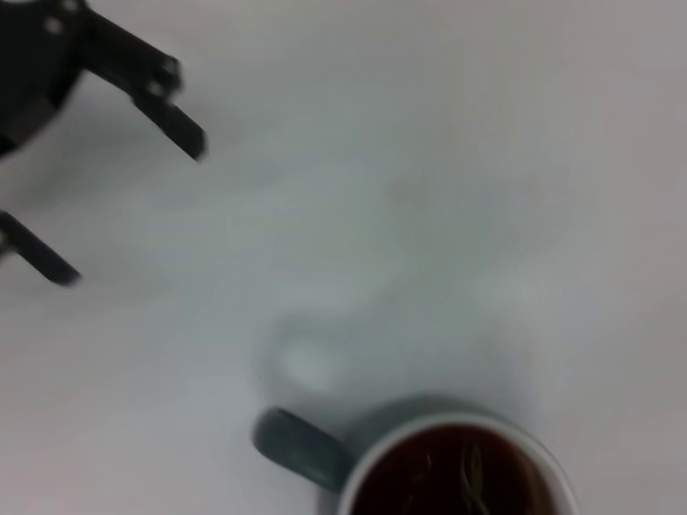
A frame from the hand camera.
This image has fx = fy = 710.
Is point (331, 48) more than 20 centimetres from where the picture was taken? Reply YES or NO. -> YES
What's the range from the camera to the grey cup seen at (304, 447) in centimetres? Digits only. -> 24.5
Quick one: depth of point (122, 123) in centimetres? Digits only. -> 34.1
